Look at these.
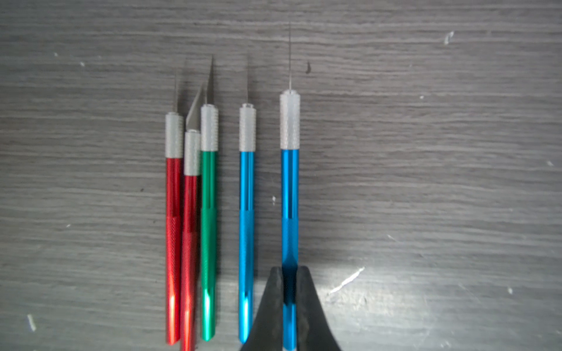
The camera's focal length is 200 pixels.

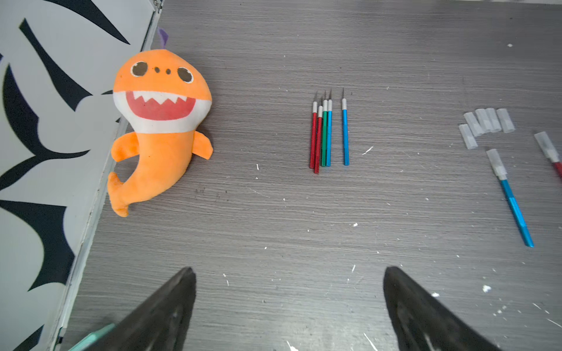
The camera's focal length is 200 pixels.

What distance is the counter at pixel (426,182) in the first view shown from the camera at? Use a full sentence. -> The distance between the camera and the counter at pixel (426,182) in the first view shown comes out to 4 inches.
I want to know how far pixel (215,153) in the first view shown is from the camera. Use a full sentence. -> The distance from the camera to pixel (215,153) in the first view shown is 4 inches.
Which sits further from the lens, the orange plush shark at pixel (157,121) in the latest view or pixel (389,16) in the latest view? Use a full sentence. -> Seen from the camera, of pixel (389,16) in the latest view and the orange plush shark at pixel (157,121) in the latest view the further one is pixel (389,16) in the latest view.
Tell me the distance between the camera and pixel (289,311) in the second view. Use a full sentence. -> The camera is separated from pixel (289,311) in the second view by 11 inches.
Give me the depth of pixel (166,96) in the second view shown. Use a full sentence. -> Pixel (166,96) in the second view shown is at a depth of 11 inches.
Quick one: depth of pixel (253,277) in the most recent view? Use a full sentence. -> The camera depth at pixel (253,277) in the most recent view is 11 inches.
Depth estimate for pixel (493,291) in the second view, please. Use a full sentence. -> Measured from the camera, pixel (493,291) in the second view is 11 inches away.
